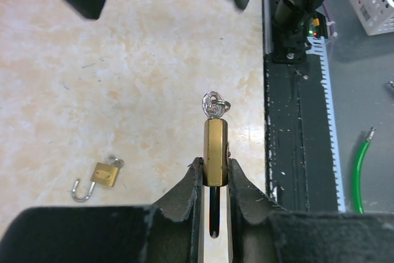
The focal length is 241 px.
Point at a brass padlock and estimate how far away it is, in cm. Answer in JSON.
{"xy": [214, 152], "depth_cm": 11.4}
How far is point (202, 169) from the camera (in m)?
0.122
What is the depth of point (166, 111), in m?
0.430
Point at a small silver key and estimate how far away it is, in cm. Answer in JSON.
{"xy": [214, 106], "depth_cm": 12.9}
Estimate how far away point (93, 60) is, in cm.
44.7
